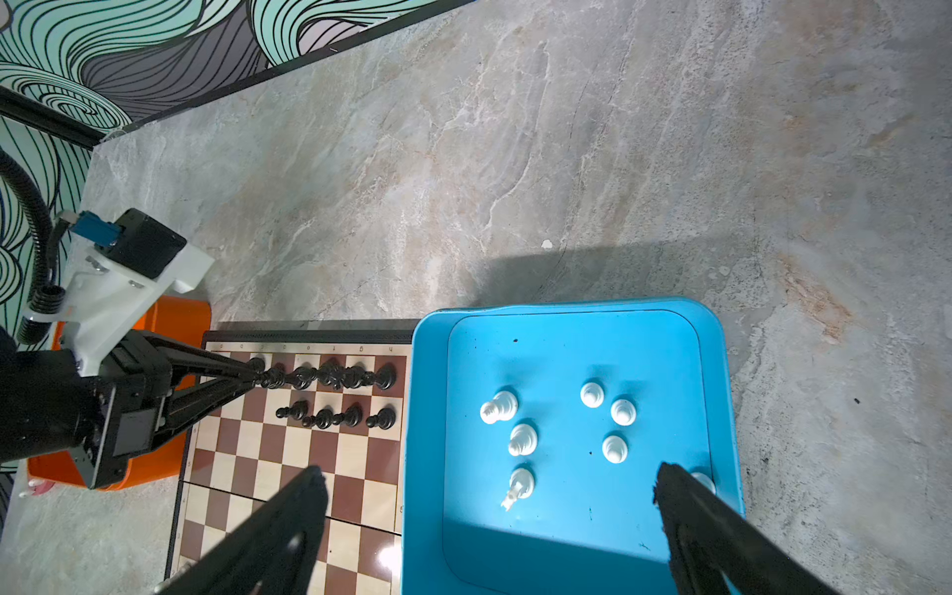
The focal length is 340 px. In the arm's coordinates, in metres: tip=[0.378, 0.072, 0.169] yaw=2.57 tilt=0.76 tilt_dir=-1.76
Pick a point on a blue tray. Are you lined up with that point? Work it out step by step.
Blue tray: pixel (566, 541)
Spot straight below the gripper: (560, 418)
Offset right in the image: about 0.000 m
Offset up in the image: about -0.075 m
Image right, in the arm's axes = (cos(yaw), sin(yaw)) = (cos(2.57), sin(2.57)) = (-0.841, 0.541)
Image up, in the arm's axes = (-sin(yaw), cos(yaw)) = (-0.541, -0.841)
Move = offset right * image right + offset up * image up = 0.000 * (-0.841, 0.541) + (-0.075) * (-0.541, -0.841) = (0.041, 0.063) m
Goal = tip + move = (0.378, 0.072) + (0.041, 0.063) = (0.419, 0.135) m
Distance to move = sqrt(0.041^2 + 0.063^2) = 0.075 m
Lined up (within 0.02 m)? 0.075 >= 0.02, so no
